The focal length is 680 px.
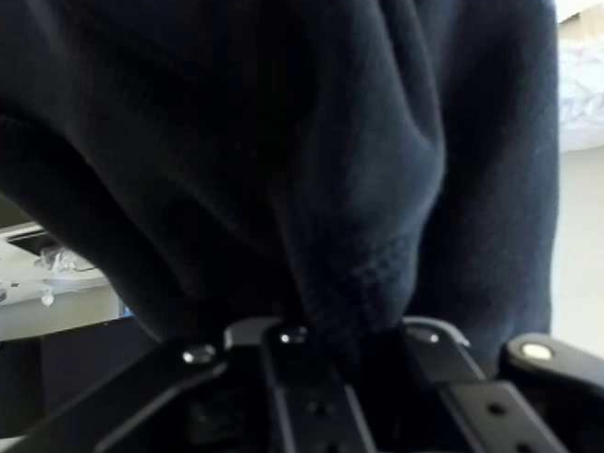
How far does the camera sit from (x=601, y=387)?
119 mm

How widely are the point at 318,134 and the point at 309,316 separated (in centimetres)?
3.5

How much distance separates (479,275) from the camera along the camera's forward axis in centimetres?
14.9

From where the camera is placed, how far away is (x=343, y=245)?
126 millimetres

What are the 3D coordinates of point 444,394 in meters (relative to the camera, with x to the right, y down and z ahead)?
(0.022, 0.026, 0.110)

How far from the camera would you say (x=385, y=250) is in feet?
0.423

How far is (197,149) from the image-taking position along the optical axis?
131 mm

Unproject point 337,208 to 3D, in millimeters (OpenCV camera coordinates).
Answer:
(6, -3, 124)

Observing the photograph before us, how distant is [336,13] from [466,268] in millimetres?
62

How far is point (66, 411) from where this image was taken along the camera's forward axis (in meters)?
0.102

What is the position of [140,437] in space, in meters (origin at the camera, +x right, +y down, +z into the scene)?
(-0.025, 0.032, 0.100)

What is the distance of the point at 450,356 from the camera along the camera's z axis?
0.126m

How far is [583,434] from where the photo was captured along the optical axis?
0.121 m

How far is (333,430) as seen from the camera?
0.095 metres

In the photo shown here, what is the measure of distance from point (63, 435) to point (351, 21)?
0.265ft
